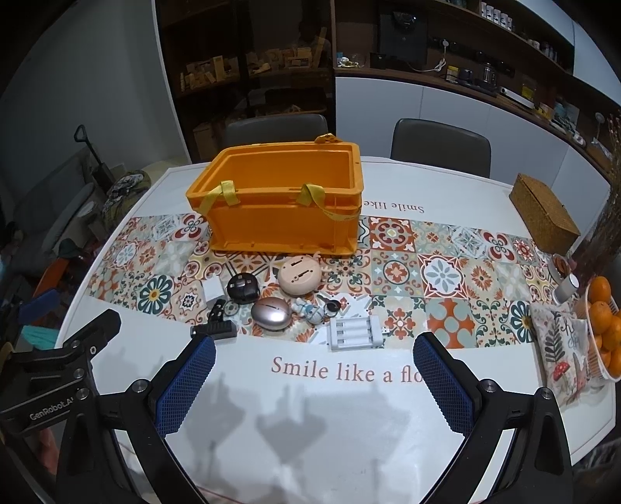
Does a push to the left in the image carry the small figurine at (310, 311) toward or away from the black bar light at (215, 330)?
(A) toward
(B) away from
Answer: (A)
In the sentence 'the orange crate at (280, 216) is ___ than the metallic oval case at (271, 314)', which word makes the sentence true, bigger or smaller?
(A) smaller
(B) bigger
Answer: (B)
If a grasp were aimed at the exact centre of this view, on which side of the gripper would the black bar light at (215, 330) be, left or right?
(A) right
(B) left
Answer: (B)
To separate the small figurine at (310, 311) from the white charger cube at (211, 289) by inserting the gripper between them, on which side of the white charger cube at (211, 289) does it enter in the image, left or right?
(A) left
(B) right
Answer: (B)
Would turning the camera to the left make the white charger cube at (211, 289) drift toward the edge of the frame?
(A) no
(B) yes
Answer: (A)
